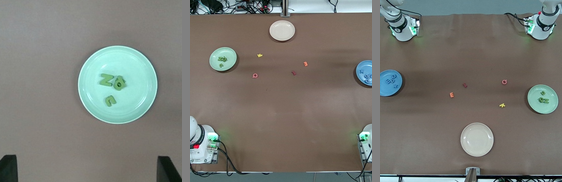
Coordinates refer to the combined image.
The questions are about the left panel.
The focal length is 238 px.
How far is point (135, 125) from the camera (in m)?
0.640
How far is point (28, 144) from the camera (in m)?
0.657
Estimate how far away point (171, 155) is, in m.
0.648
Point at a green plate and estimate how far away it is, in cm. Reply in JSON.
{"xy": [140, 68], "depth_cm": 61.1}
